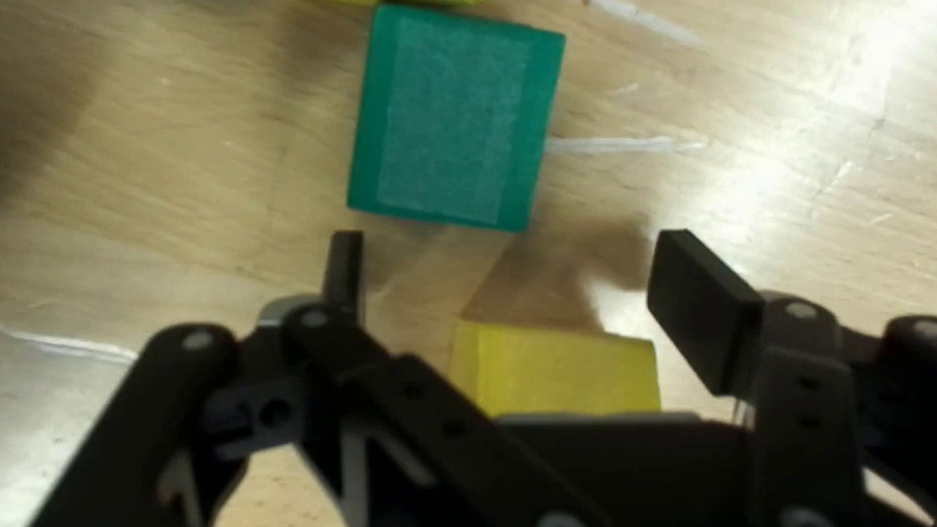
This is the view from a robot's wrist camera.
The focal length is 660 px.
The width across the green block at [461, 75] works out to 37 millimetres.
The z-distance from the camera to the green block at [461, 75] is 126 millimetres.
